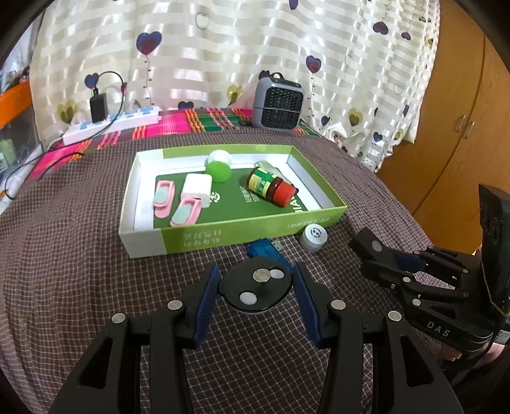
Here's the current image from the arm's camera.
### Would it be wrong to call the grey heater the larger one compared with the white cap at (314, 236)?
no

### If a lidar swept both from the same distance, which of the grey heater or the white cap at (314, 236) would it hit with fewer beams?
the white cap

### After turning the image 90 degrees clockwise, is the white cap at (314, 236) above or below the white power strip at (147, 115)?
below

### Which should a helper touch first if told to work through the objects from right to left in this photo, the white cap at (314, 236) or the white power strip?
the white cap

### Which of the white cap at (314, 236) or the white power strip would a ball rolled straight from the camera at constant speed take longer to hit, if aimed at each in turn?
the white power strip

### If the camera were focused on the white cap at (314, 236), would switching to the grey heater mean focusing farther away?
yes

